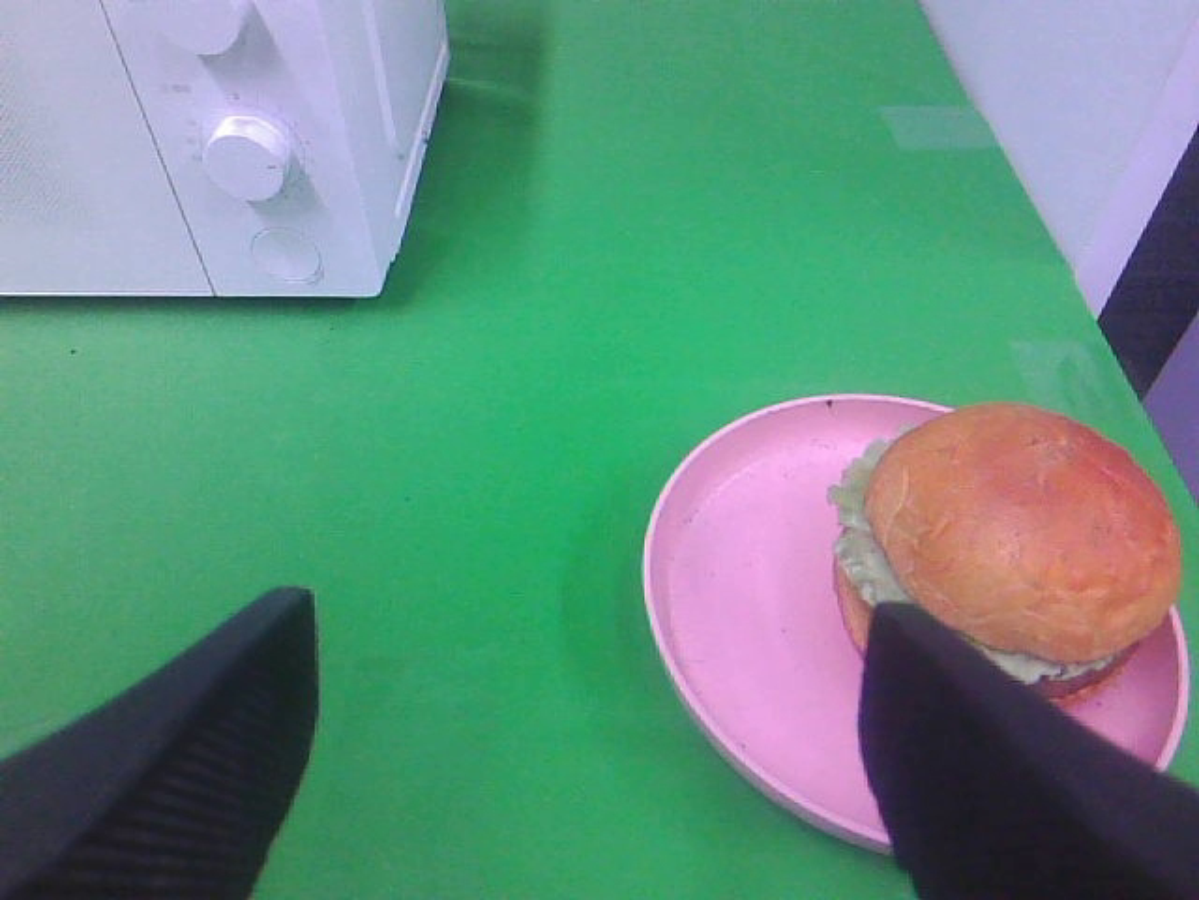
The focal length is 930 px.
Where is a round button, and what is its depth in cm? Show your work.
Position in the image: (285, 254)
Opposite edges: (253, 255), (319, 255)
Size in pixels = 319 - 253 = 66 px
Real size ≈ 3.4 cm
Distance from the camera = focal length × real size / size in pixels = 930 × 3.4 / 66 = 47.9 cm
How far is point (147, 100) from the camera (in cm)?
42.8
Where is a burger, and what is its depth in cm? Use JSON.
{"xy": [1001, 516], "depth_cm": 32.2}
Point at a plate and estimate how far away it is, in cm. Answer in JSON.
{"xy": [763, 664], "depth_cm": 38.5}
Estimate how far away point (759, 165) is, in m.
0.645
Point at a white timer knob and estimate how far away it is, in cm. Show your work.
Position in the image: (248, 150)
Opposite edges: (230, 194), (267, 120)
Size in pixels = √((267 - 230)² + (194 - 120)²) = 83 px
Real size ≈ 3.9 cm
Distance from the camera = focal length × real size / size in pixels = 930 × 3.9 / 83 = 43.7 cm
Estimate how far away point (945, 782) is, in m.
0.100
